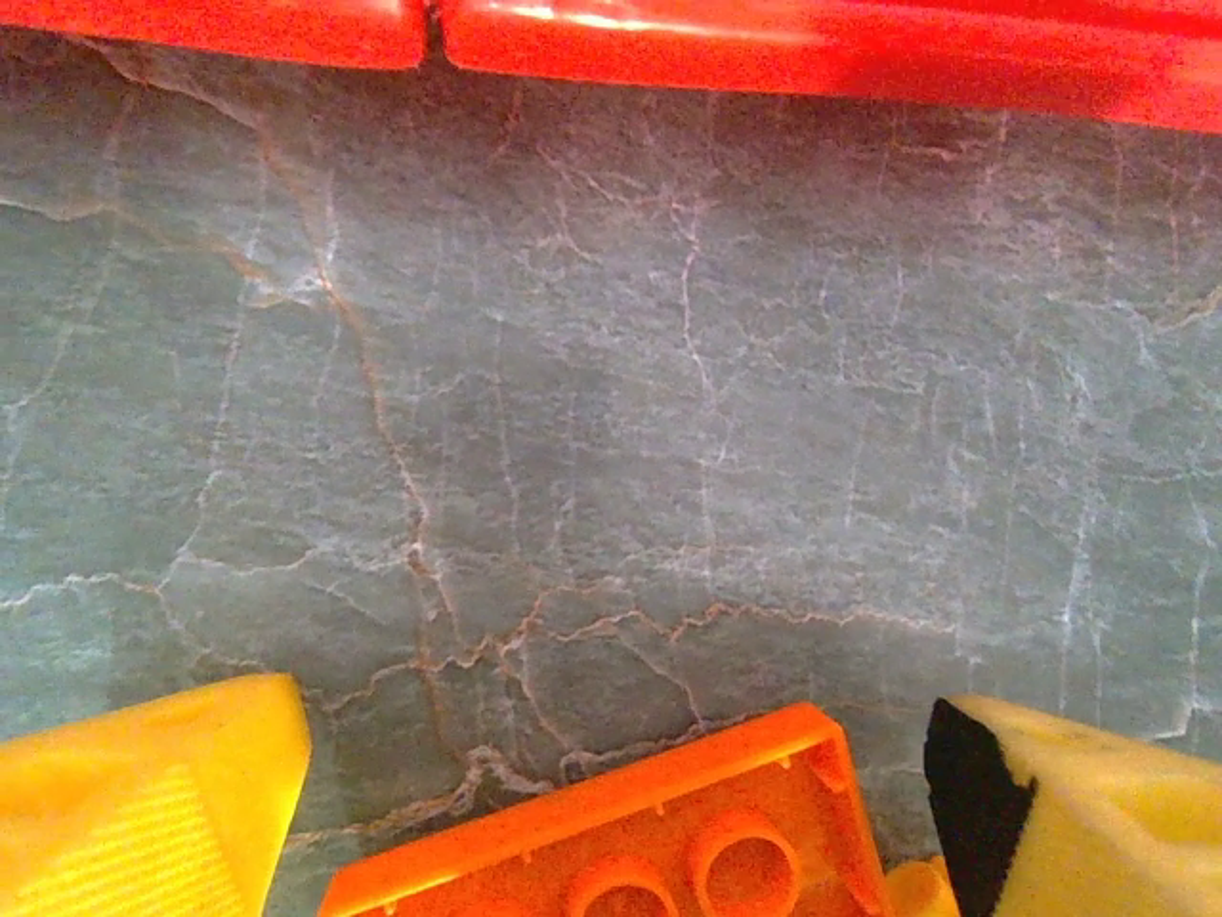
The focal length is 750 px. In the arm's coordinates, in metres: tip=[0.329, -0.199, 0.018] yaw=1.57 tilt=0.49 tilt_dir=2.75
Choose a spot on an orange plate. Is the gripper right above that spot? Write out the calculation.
Orange plate: pixel (739, 822)
Where the gripper would land: (601, 719)
Gap right in the picture ≈ 0.015 m
Gap up in the picture ≈ -0.009 m
Picture right, in the arm's axes = (cos(yaw), sin(yaw)) = (cos(1.57), sin(1.57)) = (0.001, 1.000)
Picture up, in the arm's axes = (-sin(yaw), cos(yaw)) = (-1.000, 0.001)
Move = gap right × picture right + gap up × picture up = 0.015 × (0.001, 1.000) + (-0.009) × (-1.000, 0.001) = (0.009, 0.015) m
Target = tip + move = (0.329, -0.199) + (0.009, 0.015) = (0.338, -0.184) m
Distance to move = √(0.009² + 0.015²) = 0.017 m
Lined up (within 0.02 m)? 0.017 < 0.02, so yes
